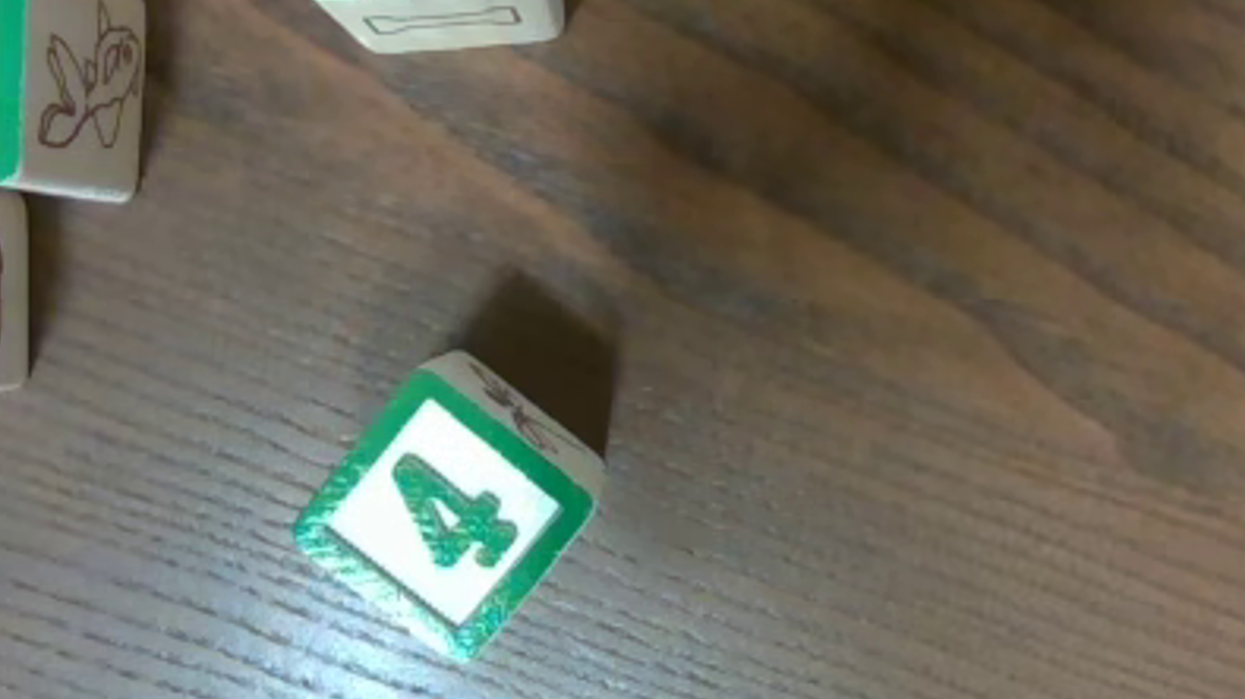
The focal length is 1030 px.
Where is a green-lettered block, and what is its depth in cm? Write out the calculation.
Pixel: (449, 511)
Endpoints: (367, 437), (545, 577)
Span in the image = √((545 − 367)² + (577 − 437)²) = 226 px
Real span ≈ 2.9 cm
Distance from the camera = focal length × real span / span in the image = 1030 × 2.9 / 226 = 13.2 cm
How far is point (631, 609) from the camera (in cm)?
17.0
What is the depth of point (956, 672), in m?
0.177
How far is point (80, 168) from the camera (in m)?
0.136
